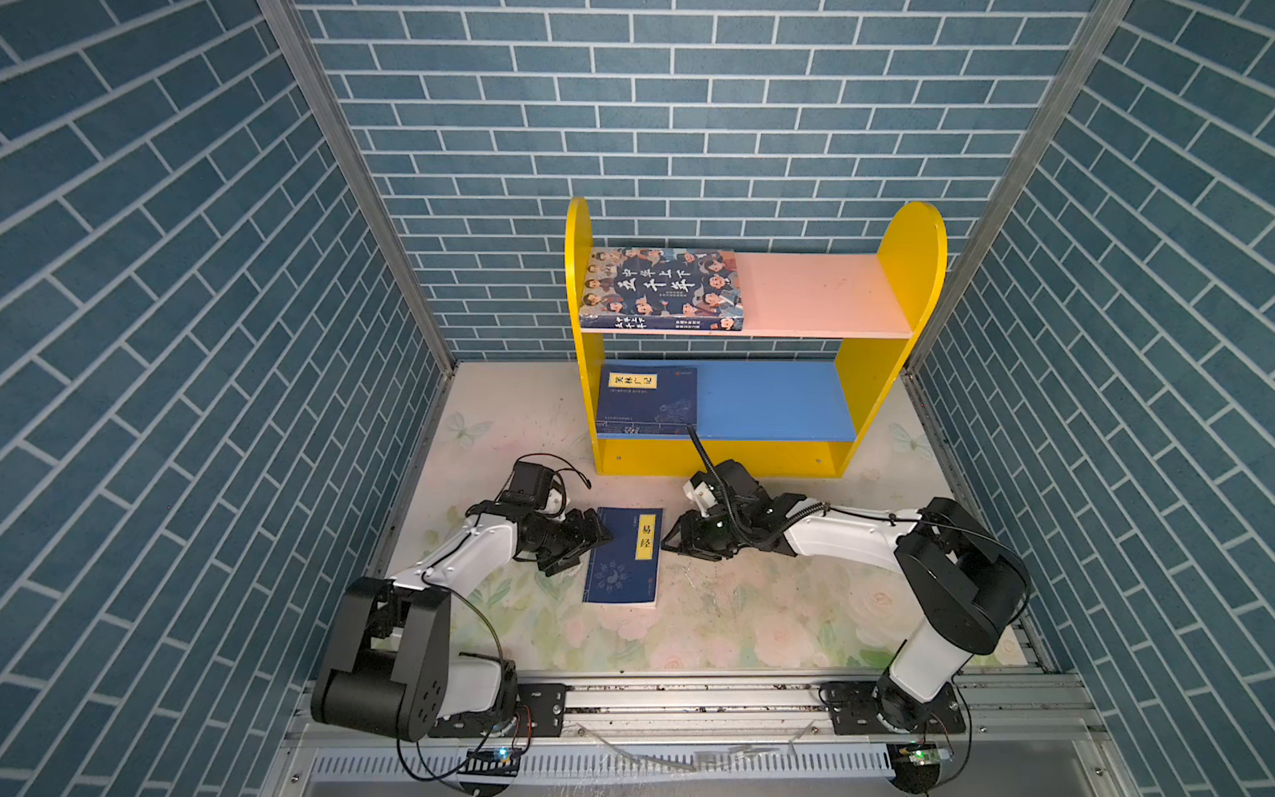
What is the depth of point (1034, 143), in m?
0.854
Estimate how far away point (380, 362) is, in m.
1.002
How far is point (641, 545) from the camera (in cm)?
91.3
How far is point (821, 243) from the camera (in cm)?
103.3
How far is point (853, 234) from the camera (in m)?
1.014
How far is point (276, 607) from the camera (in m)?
0.715
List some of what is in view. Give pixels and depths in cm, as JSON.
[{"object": "colourful cartoon history book", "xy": [625, 288], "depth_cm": 73.5}]
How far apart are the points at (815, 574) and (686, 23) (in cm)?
93.5
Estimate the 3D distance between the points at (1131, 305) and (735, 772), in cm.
87.4
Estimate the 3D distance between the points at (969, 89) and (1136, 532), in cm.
73.3
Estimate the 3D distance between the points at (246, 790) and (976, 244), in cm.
151.9
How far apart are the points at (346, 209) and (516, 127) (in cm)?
35.5
